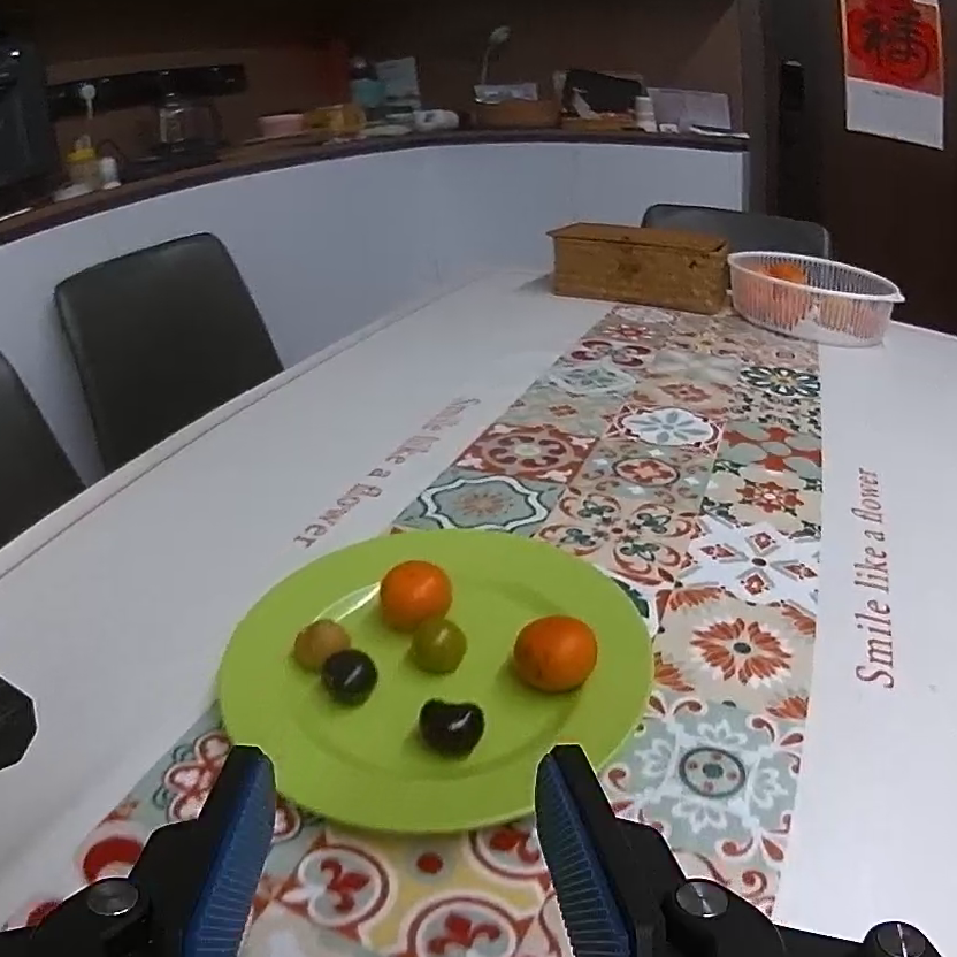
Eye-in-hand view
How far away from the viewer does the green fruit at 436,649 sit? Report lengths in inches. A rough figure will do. about 14 in
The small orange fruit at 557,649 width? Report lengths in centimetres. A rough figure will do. about 4 cm
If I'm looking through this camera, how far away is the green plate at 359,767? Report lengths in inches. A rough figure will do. about 12 in
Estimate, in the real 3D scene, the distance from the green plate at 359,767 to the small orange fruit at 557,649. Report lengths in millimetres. about 105 mm
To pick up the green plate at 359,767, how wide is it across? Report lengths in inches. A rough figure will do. about 8 in
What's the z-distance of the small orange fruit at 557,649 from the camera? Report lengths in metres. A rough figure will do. about 0.32 m
